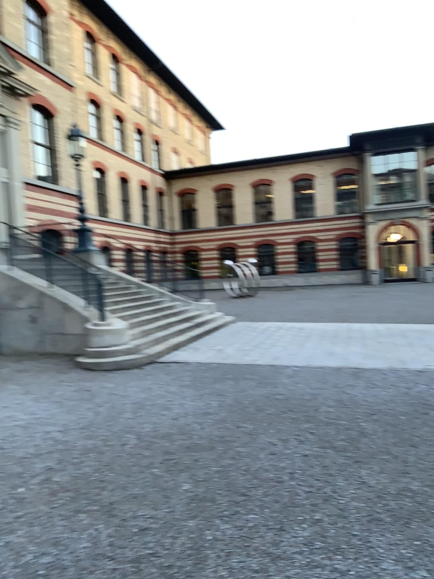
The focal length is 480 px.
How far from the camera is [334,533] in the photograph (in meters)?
2.83

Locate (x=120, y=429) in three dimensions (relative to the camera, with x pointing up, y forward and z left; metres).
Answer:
(-1.47, 4.83, 0.96)

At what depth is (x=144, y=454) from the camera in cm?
416

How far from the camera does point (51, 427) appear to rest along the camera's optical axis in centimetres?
494

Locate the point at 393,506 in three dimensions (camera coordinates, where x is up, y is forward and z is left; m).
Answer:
(-1.46, 3.15, -1.16)

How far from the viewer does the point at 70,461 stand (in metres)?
4.07

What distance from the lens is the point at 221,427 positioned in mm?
4816

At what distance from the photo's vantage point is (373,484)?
3479 millimetres

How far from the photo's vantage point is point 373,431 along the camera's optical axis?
4.54 meters

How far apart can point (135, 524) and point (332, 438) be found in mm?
2092

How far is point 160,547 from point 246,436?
187 cm

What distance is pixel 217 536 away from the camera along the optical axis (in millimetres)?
2877

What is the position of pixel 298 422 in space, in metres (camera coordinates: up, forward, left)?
(-1.41, 4.88, -0.83)

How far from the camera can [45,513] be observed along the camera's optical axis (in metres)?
3.18
